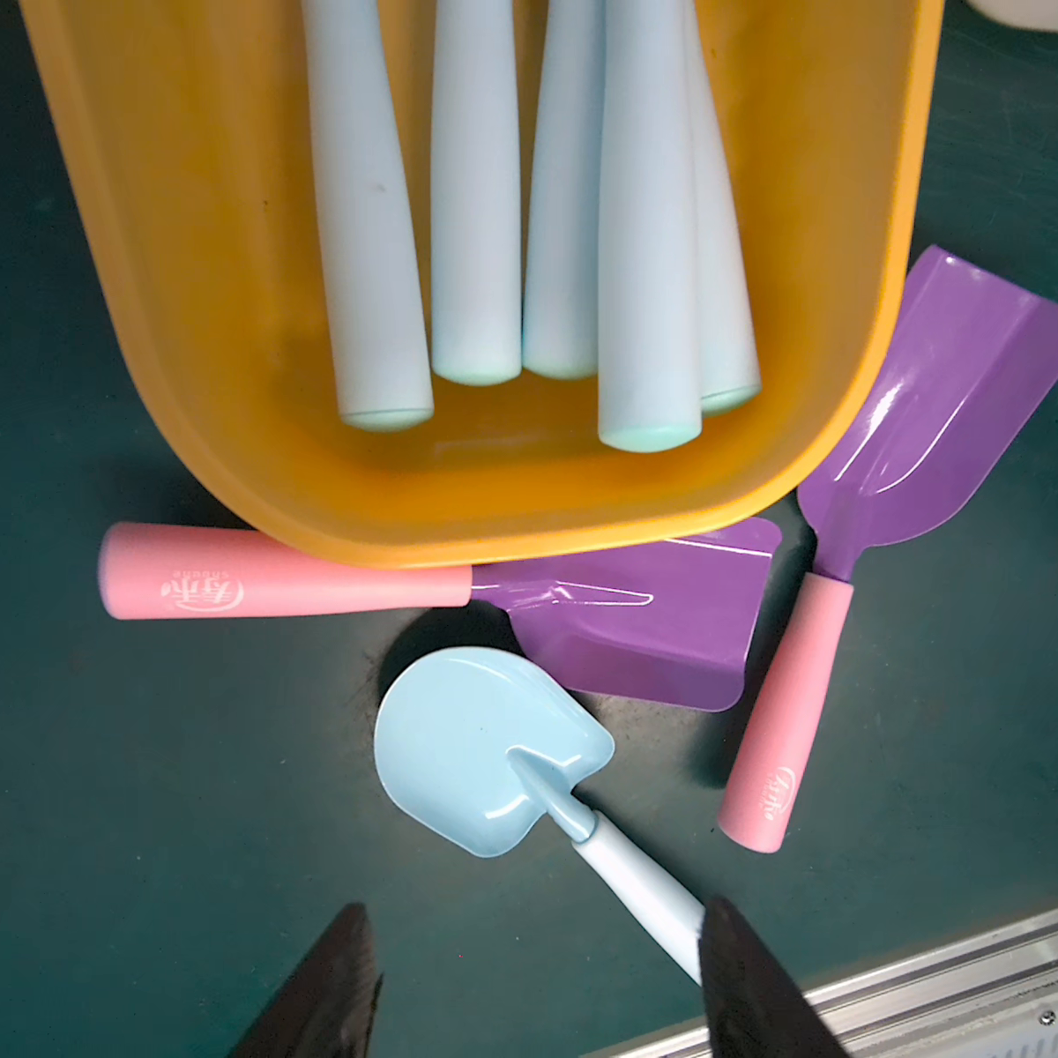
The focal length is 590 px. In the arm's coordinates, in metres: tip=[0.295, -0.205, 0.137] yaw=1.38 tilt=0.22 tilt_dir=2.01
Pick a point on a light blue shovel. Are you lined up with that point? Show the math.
Light blue shovel: at (491, 743)
Where the gripper would land: (479, 595)
Gap right in the image ≈ 0.002 m
Gap up in the image ≈ -0.055 m
Image right, in the arm's axes = (cos(yaw), sin(yaw)) = (cos(1.38), sin(1.38)) = (0.190, 0.982)
Image up, in the arm's axes = (-sin(yaw), cos(yaw)) = (-0.982, 0.190)
Move = gap right · image right + gap up · image up = 0.002 · (0.190, 0.982) + (-0.055) · (-0.982, 0.190) = (0.054, -0.008) m
New position = tip + move = (0.295, -0.205) + (0.054, -0.008) = (0.349, -0.213) m
Distance to move = √(0.054² + (-0.008)²) = 0.055 m
Lined up (within 0.02 m)? 0.055 ≥ 0.02, so no
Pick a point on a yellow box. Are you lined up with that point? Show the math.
Yellow box: at (174, 82)
Where the gripper would land: (479, 595)
Gap right in the image ≈ -0.066 m
Gap up in the image ≈ 0.130 m
Image right, in the arm's axes = (cos(yaw), sin(yaw)) = (cos(1.38), sin(1.38)) = (0.190, 0.982)
Image up, in the arm's axes = (-sin(yaw), cos(yaw)) = (-0.982, 0.190)
Move = gap right · image right + gap up · image up = -0.066 · (0.190, 0.982) + 0.130 · (-0.982, 0.190) = (-0.140, -0.040) m
New position = tip + move = (0.295, -0.205) + (-0.140, -0.040) = (0.155, -0.245) m
Distance to move = √((-0.140)² + (-0.040)²) = 0.146 m
Lined up (within 0.02 m)? 0.146 ≥ 0.02, so no
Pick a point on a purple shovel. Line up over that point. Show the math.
Purple shovel: at (985, 343)
Where the gripper would land: (479, 595)
Gap right in the image ≈ 0.169 m
Gap up in the image ≈ 0.076 m
Image right, in the arm's axes = (cos(yaw), sin(yaw)) = (cos(1.38), sin(1.38)) = (0.190, 0.982)
Image up, in the arm's axes = (-sin(yaw), cos(yaw)) = (-0.982, 0.190)
Move = gap right · image right + gap up · image up = 0.169 · (0.190, 0.982) + 0.076 · (-0.982, 0.190) = (-0.043, 0.180) m
New position = tip + move = (0.295, -0.205) + (-0.043, 0.180) = (0.252, -0.025) m
Distance to move = √((-0.043)² + 0.180²) = 0.185 m
Lined up to begin with (within 0.02 m)? 0.185 ≥ 0.02, so no
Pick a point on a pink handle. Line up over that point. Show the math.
Pink handle: at (779, 736)
Where the gripper would land: (479, 595)
Gap right in the image ≈ 0.113 m
Gap up in the image ≈ -0.060 m
Image right, in the arm's axes = (cos(yaw), sin(yaw)) = (cos(1.38), sin(1.38)) = (0.190, 0.982)
Image up, in the arm's axes = (-sin(yaw), cos(yaw)) = (-0.982, 0.190)
Move = gap right · image right + gap up · image up = 0.113 · (0.190, 0.982) + (-0.060) · (-0.982, 0.190) = (0.080, 0.100) m
New position = tip + move = (0.295, -0.205) + (0.080, 0.100) = (0.375, -0.105) m
Distance to move = √(0.080² + 0.100²) = 0.128 m
Lined up to begin with (within 0.02 m)? 0.128 ≥ 0.02, so no
